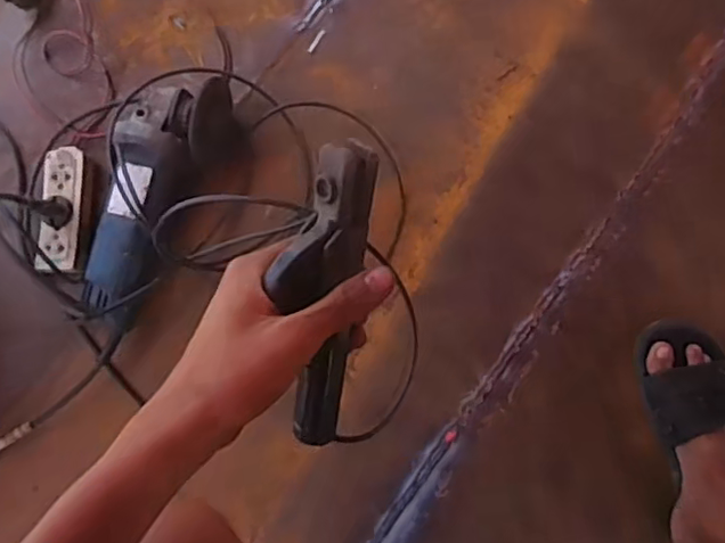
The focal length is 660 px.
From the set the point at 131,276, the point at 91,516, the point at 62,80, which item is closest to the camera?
the point at 91,516

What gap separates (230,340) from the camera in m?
0.327

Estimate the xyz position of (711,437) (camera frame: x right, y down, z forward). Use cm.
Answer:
(37.5, 17.8, 67.3)

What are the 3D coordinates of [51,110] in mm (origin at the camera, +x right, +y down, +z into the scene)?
(-359, -187, 801)

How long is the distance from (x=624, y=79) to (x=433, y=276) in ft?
1.111

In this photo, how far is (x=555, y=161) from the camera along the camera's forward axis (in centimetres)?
79.3

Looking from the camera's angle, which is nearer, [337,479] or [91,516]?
[91,516]

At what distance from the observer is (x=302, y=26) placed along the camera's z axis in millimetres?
810

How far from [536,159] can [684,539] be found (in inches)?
18.25

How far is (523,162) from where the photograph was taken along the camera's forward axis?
796 mm

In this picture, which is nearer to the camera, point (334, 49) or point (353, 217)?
point (353, 217)

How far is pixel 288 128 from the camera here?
775 millimetres

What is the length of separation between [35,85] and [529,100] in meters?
0.575

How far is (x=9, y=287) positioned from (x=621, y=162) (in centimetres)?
70.8

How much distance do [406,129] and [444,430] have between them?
1.177 feet

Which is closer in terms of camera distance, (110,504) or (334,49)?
(110,504)

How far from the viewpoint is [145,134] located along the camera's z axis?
716 mm

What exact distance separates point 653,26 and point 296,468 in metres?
0.686

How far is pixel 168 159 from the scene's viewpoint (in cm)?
71.8

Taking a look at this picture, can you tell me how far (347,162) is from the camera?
0.331 m

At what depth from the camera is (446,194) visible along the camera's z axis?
2.564 ft

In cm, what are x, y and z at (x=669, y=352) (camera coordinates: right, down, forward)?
(35.4, 9.3, 72.7)

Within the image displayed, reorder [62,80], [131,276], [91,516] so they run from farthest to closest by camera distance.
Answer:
[62,80]
[131,276]
[91,516]
